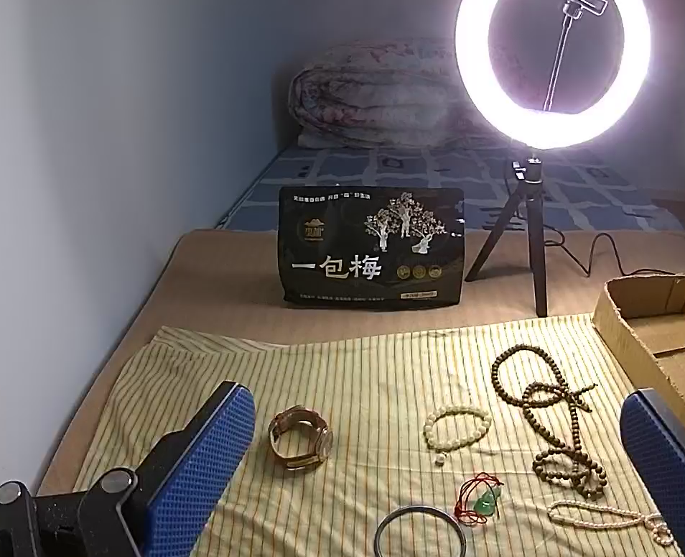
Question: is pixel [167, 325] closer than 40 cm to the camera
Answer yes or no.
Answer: no

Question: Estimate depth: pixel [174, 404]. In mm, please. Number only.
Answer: 432

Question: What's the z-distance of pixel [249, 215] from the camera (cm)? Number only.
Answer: 89.4

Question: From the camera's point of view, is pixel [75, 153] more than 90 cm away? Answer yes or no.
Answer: no

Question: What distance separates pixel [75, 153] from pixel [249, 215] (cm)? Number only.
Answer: 47.8

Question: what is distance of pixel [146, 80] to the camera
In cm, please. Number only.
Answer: 56.3

